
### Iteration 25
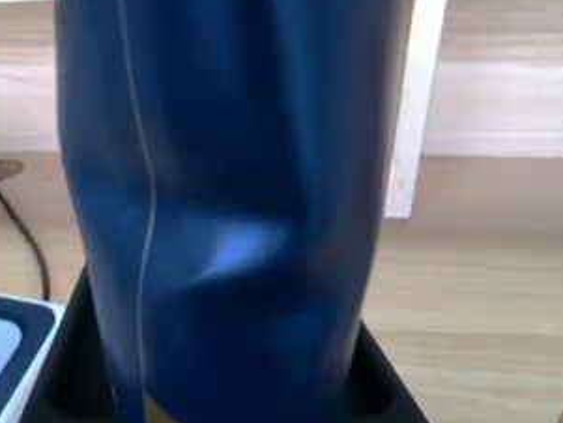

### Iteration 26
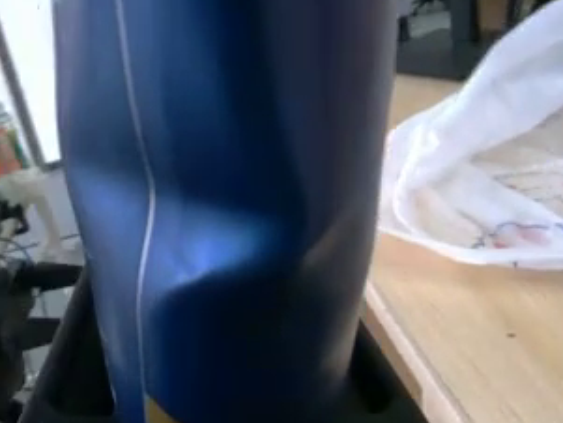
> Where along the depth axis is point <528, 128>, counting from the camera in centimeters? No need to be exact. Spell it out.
sixty-three centimetres
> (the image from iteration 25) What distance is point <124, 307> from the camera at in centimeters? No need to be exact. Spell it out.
six centimetres
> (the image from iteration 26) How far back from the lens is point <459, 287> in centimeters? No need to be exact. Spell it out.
forty-five centimetres
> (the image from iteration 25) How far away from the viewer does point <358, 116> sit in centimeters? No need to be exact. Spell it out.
five centimetres
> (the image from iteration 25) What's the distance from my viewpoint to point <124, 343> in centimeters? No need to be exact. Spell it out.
six centimetres
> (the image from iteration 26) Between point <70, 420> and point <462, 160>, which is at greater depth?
point <462, 160>
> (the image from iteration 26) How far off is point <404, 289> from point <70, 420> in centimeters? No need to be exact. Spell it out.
forty centimetres
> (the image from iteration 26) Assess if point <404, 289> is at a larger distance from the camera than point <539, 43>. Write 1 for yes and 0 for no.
0
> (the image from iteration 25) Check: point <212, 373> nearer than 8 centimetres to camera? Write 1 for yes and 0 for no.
1
